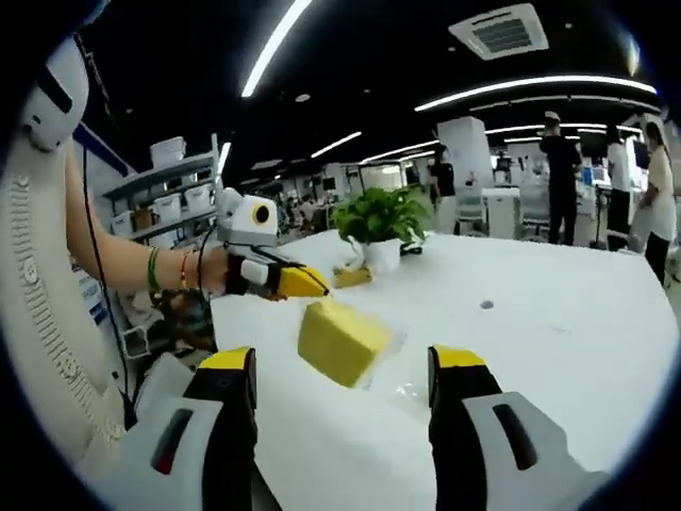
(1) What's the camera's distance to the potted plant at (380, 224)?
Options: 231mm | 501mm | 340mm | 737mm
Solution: 737mm
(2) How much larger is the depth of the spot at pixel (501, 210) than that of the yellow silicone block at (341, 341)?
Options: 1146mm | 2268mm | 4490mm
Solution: 2268mm
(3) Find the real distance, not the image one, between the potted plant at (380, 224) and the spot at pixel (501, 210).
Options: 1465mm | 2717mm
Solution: 2717mm
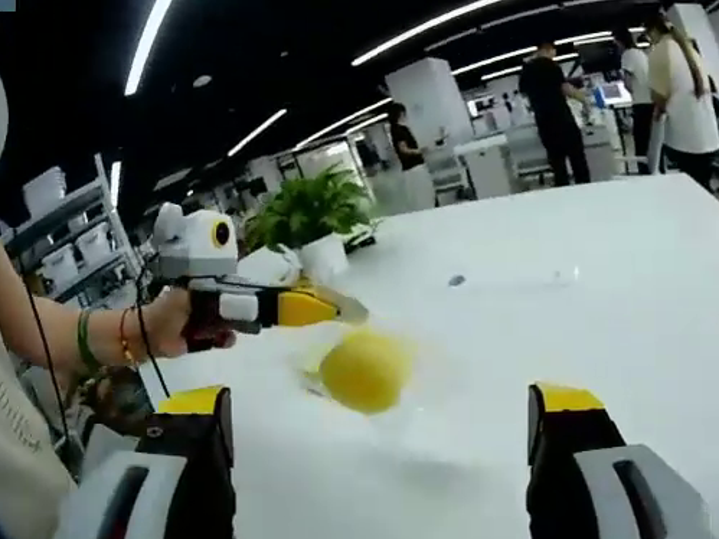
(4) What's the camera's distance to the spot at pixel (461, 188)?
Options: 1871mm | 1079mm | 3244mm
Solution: 3244mm
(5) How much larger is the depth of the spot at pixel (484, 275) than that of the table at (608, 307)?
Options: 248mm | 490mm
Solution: 248mm
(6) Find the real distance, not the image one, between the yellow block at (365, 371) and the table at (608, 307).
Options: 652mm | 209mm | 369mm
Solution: 369mm
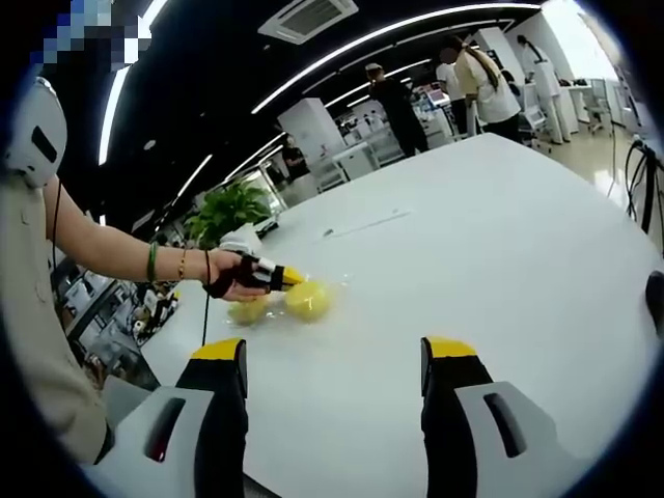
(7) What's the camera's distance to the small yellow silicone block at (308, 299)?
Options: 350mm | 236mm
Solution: 350mm
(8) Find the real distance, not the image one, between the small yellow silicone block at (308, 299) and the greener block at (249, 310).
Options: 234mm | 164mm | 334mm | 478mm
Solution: 164mm
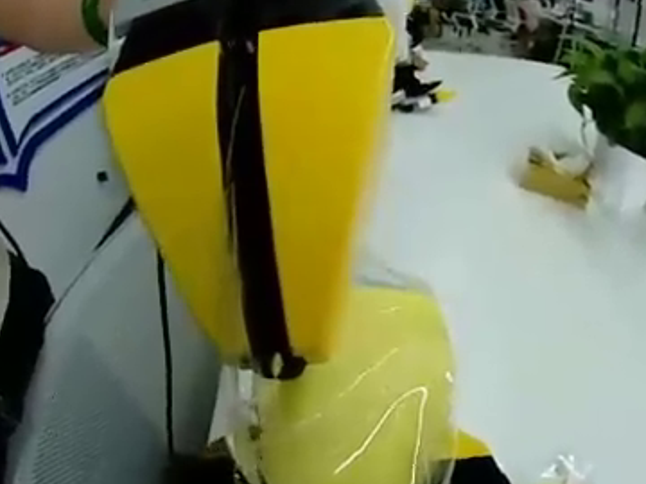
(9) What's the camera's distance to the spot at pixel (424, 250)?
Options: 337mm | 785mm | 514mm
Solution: 514mm
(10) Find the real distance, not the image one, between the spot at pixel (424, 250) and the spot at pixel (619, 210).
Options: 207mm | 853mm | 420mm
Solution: 420mm
